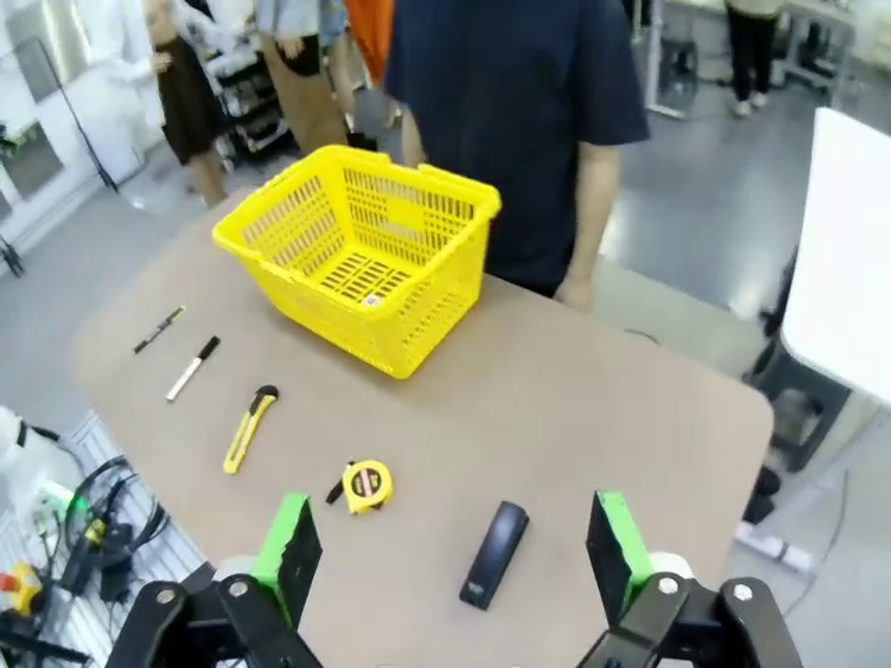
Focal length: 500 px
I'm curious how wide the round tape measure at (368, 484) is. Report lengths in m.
0.06m
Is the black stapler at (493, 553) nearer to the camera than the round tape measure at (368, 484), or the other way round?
the black stapler
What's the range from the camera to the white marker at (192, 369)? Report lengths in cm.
76cm
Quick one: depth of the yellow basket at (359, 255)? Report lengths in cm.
87cm
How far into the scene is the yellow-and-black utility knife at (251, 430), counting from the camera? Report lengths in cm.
67cm
